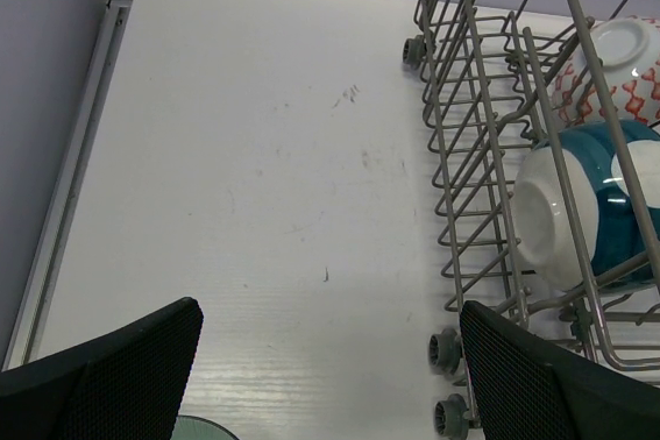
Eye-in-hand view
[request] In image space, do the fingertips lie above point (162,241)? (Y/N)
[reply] N.
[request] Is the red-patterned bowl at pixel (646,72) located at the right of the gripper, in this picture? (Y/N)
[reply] Y.
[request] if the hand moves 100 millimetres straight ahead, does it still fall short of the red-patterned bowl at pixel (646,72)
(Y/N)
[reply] Y.
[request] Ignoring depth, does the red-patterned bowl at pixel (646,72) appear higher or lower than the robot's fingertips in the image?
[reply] Higher.
